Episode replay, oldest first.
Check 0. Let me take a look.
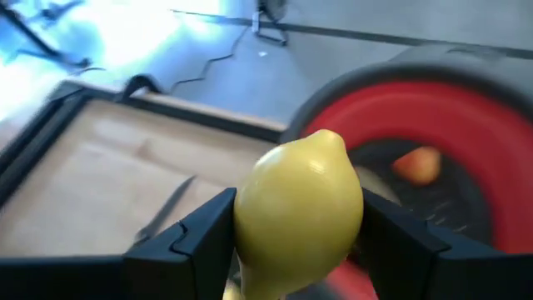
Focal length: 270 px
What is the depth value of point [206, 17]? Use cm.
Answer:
209 centimeters.
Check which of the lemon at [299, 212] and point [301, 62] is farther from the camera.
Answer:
Point [301, 62].
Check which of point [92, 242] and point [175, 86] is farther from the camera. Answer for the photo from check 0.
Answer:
Point [175, 86].
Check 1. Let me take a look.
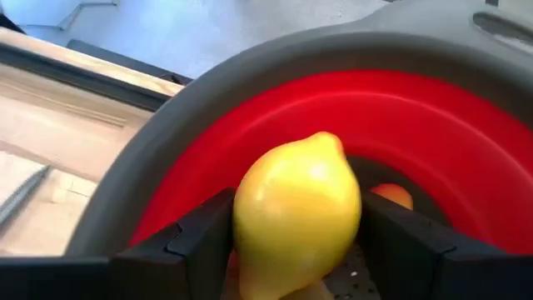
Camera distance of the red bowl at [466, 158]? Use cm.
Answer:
12 centimeters.
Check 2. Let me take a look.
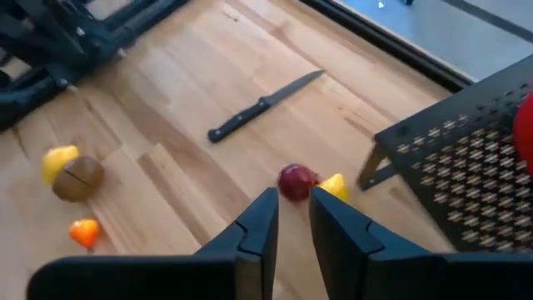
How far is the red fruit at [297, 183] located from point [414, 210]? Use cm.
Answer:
15 centimeters.
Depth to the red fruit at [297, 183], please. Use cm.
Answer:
33 centimeters.
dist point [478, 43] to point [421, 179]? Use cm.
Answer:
169 centimeters.
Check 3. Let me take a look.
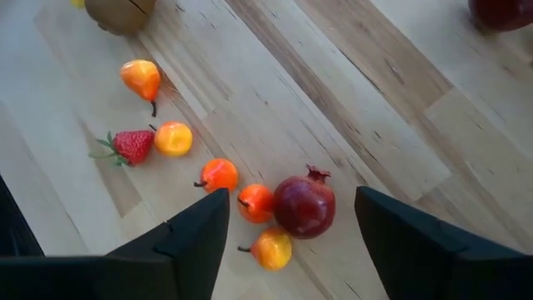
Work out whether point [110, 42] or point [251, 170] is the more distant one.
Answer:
Point [110, 42].
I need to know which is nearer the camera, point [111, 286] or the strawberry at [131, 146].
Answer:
Point [111, 286].
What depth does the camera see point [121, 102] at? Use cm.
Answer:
27 centimeters.
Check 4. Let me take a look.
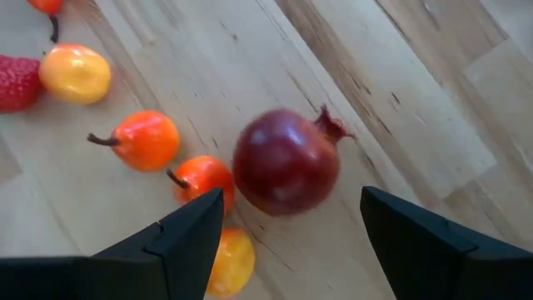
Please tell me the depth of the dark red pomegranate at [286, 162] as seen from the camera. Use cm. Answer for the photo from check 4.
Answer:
11 centimeters.
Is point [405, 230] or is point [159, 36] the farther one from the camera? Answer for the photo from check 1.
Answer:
Point [159, 36].
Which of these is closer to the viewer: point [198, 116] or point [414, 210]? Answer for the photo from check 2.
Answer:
Point [414, 210].
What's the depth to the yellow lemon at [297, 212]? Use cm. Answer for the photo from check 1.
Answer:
8 centimeters.
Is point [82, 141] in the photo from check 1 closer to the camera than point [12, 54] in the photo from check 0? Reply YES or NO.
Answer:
YES.
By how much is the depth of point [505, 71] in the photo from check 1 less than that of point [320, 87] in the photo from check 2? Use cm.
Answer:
33 centimeters.
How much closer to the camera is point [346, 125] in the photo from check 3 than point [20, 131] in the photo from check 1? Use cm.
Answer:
8 centimeters.
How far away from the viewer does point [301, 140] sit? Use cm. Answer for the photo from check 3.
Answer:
23 centimeters.
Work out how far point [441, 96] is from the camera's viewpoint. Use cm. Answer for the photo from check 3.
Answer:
21 centimeters.
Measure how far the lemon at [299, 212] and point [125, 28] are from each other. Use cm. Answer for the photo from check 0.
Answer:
266 centimeters.
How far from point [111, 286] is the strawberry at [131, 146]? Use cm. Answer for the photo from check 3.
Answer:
23 centimeters.
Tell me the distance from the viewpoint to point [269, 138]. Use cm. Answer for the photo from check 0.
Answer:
46 centimeters.
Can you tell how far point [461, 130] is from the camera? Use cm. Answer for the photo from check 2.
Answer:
23 centimeters.
